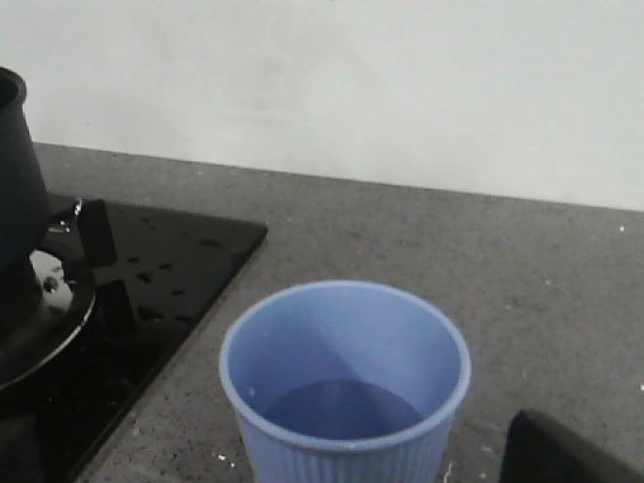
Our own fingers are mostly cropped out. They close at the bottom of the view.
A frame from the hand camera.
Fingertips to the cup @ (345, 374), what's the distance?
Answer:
14.3 centimeters.
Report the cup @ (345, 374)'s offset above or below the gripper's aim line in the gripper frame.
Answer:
Down: 5.2 centimeters.
